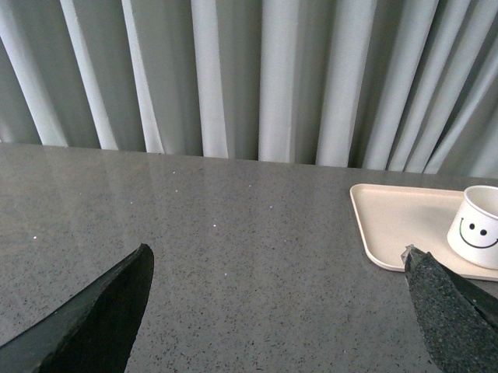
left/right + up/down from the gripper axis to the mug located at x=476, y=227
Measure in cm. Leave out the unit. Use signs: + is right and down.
(29.3, 17.5)
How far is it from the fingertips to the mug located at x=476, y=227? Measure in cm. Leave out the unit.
42.4
